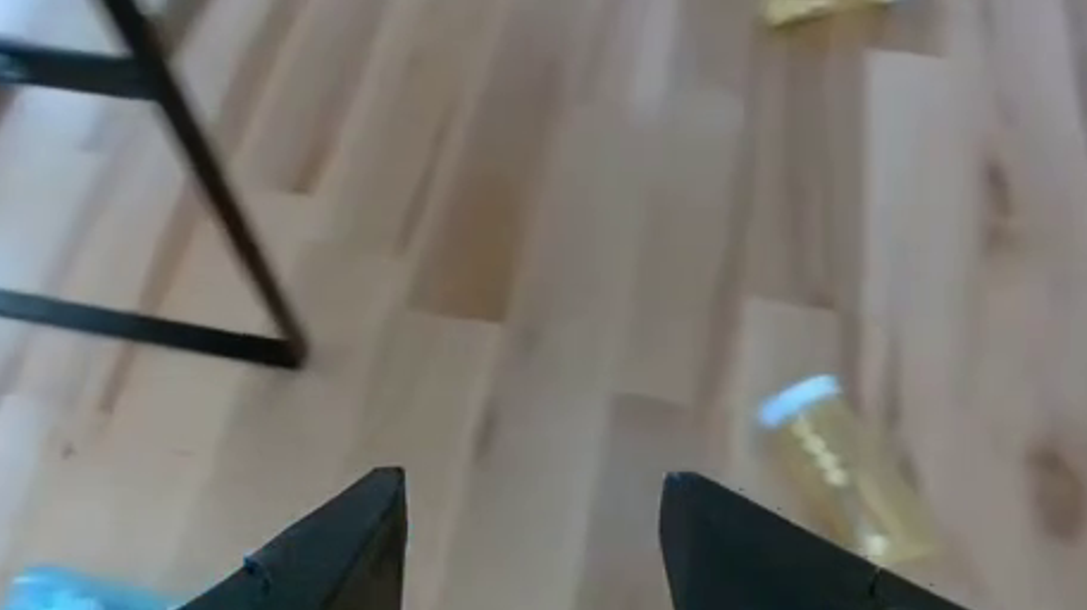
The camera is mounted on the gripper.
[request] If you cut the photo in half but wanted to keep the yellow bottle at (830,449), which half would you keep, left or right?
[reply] right
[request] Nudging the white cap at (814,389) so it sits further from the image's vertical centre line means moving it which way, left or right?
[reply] right
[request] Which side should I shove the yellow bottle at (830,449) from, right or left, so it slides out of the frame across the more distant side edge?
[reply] right
